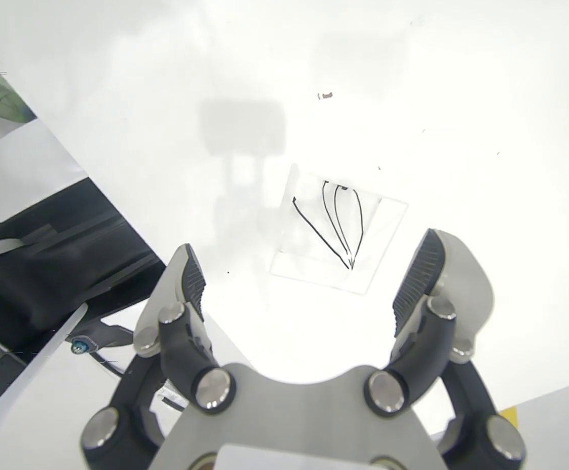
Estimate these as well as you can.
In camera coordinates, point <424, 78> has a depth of 7 in.
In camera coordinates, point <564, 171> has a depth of 8 in.
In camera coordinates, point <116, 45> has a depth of 7 in.
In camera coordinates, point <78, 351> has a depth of 26 in.
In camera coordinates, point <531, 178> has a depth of 8 in.
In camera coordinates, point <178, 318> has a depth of 3 in.
